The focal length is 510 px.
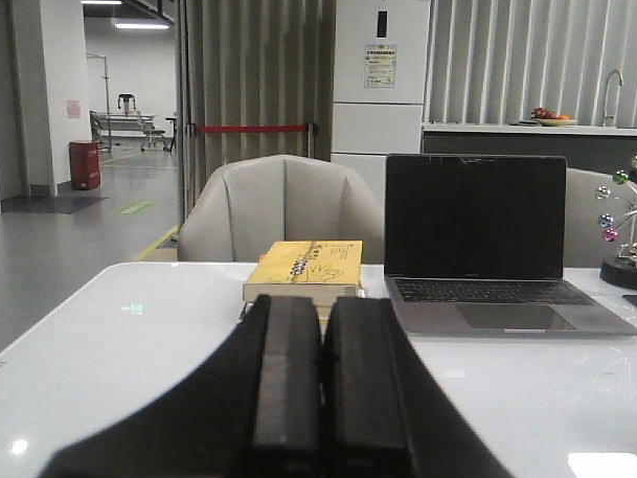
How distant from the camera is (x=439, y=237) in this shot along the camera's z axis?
0.853 m

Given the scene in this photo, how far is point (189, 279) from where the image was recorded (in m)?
0.850

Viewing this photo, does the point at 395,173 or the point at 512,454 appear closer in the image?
the point at 512,454

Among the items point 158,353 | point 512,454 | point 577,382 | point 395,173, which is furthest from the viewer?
point 395,173

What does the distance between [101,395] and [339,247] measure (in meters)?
0.403

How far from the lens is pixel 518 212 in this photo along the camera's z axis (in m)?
0.851

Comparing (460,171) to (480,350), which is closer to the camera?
(480,350)

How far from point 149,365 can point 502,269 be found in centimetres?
57.6

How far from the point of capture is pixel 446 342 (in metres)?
0.643

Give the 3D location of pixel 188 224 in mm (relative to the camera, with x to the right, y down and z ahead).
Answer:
(-279, -32, 1109)

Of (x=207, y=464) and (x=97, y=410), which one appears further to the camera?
(x=97, y=410)

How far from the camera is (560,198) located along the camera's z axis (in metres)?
0.849

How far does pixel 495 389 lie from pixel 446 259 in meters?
0.342

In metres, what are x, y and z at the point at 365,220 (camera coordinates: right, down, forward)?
(0.107, -0.043, 1.158)

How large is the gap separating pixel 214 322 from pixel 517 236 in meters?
0.510

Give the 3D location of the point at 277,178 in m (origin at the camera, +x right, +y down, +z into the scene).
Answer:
(-0.098, -0.146, 1.226)

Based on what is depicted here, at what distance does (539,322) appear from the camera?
26.98 inches

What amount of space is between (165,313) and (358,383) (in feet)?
2.208

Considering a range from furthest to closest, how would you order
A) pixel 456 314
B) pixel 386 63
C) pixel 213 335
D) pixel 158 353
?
pixel 386 63 → pixel 456 314 → pixel 213 335 → pixel 158 353

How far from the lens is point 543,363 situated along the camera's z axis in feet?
1.952

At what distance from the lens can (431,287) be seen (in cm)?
80.9

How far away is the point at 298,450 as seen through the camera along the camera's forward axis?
7.0cm

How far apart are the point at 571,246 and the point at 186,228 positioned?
843mm
